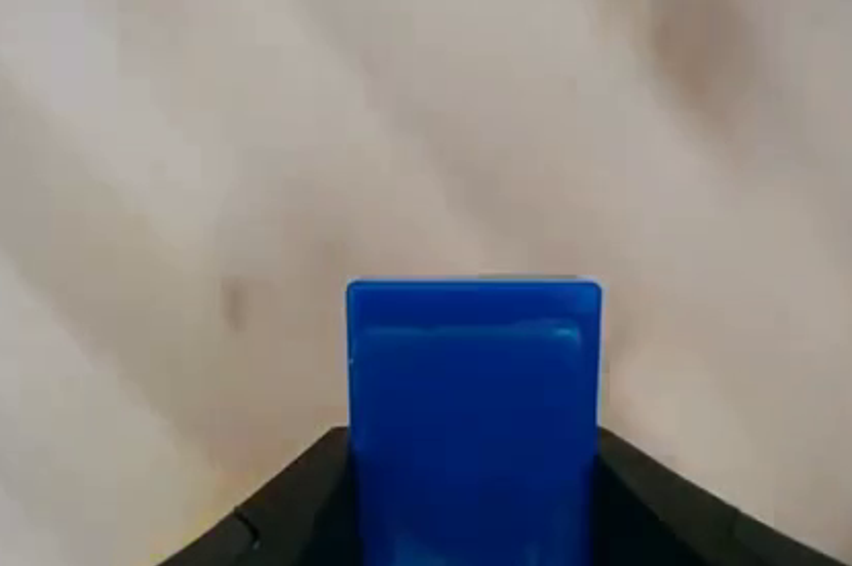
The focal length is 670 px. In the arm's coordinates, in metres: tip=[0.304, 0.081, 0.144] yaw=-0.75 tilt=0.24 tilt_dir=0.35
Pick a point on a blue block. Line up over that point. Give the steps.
Blue block: pixel (473, 472)
Going straight down, the gripper lands at: (473, 456)
Gap right in the picture ≈ -0.004 m
Gap up in the picture ≈ 0.004 m
Picture right, in the arm's axes = (cos(yaw), sin(yaw)) = (cos(-0.75), sin(-0.75)) = (0.732, -0.682)
Picture up, in the arm's axes = (-sin(yaw), cos(yaw)) = (0.682, 0.732)
Move = gap right · picture right + gap up · picture up = -0.004 · (0.732, -0.682) + 0.004 · (0.682, 0.732) = (0.000, 0.006) m
New position = tip + move = (0.304, 0.081) + (0.000, 0.006) = (0.304, 0.087) m
Length of the move = √(0.000² + 0.006²) = 0.006 m
Already lined up (within 0.02 m)? 0.006 < 0.02, so yes
